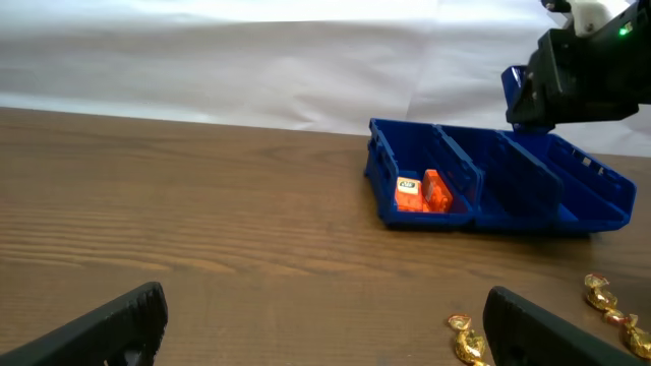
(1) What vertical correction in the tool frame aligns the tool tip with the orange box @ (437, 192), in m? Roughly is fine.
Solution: Down 0.11 m
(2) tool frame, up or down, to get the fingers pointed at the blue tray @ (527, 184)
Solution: Down
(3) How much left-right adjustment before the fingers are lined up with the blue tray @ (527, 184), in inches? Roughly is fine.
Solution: Right 10 in
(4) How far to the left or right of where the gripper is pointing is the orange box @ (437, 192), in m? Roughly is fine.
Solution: Right 0.12 m
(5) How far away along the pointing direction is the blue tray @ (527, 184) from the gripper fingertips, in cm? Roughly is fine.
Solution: ~32 cm
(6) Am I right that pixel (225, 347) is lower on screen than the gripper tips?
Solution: Yes
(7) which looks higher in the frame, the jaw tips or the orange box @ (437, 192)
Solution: The orange box @ (437, 192)
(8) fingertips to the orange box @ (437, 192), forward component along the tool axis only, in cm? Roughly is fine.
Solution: ~28 cm
